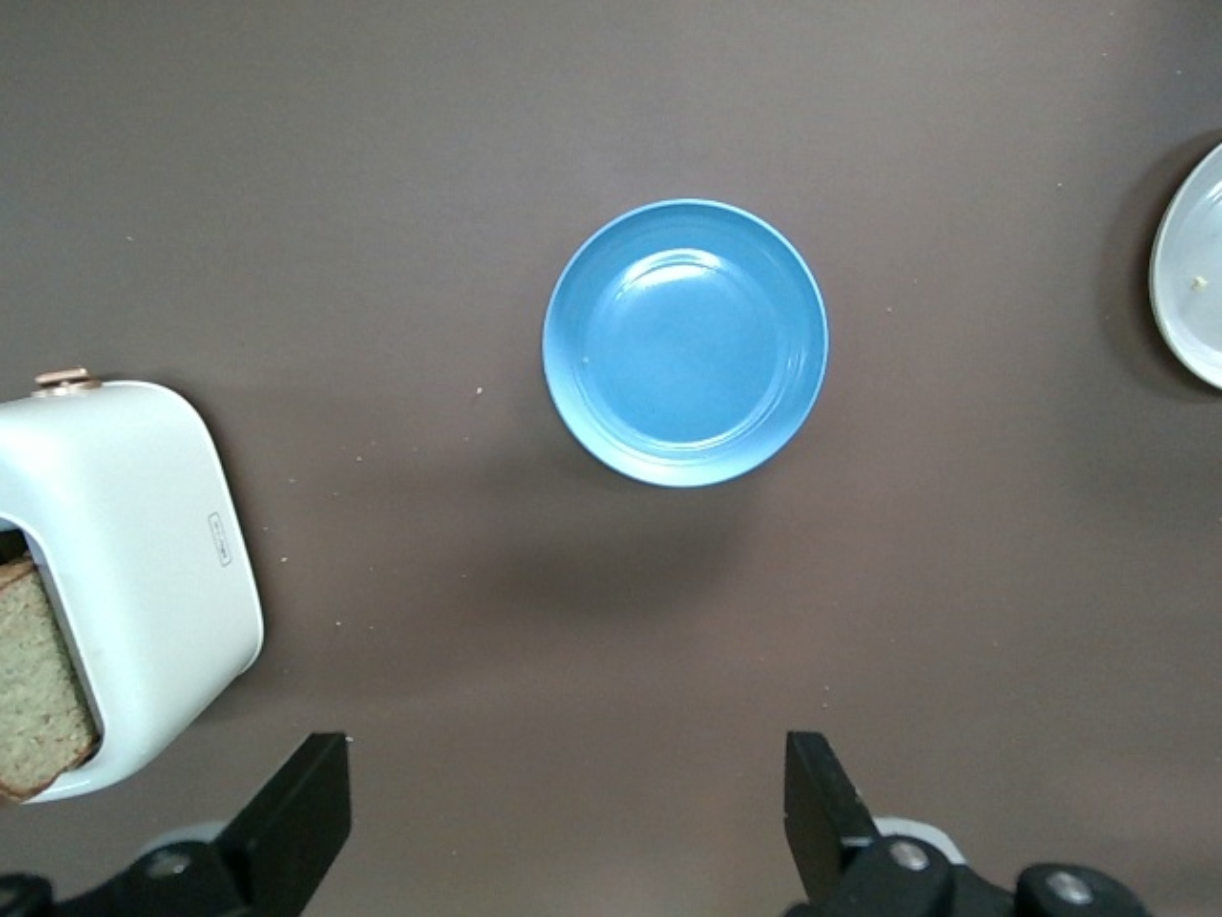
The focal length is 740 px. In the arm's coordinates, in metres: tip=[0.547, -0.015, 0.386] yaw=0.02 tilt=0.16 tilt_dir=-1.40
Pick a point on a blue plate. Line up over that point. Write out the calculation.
Blue plate: pixel (686, 342)
Where the gripper would land: (589, 422)
Error right in the picture ≈ 0.071 m
Error up in the picture ≈ 0.054 m
Picture right, in the arm's axes = (cos(yaw), sin(yaw)) = (cos(0.02), sin(0.02)) = (1.000, 0.020)
Picture up, in the arm's axes = (-sin(yaw), cos(yaw)) = (-0.020, 1.000)
Move = error right × picture right + error up × picture up = 0.071 × (1.000, 0.020) + 0.054 × (-0.020, 1.000) = (0.070, 0.055) m
Target = tip + move = (0.547, -0.015) + (0.070, 0.055) = (0.617, 0.040) m
Length of the move = √(0.070² + 0.055²) = 0.089 m
Lined up to begin with (within 0.02 m)? 0.089 ≥ 0.02, so no
